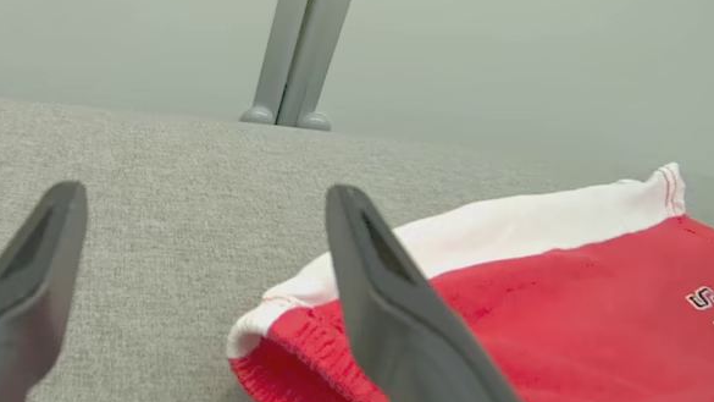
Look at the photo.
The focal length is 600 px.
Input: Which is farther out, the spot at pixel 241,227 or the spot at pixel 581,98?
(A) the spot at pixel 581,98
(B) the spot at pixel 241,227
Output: (A) the spot at pixel 581,98
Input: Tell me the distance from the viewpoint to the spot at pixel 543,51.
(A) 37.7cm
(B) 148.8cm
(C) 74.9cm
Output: (C) 74.9cm
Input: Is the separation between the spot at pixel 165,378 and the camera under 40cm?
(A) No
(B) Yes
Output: (B) Yes
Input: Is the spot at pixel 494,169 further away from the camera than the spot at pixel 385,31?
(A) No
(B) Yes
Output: (A) No
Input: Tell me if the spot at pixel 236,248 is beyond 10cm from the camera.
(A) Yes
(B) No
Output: (A) Yes
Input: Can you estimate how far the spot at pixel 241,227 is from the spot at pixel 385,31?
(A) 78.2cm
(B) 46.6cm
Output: (B) 46.6cm
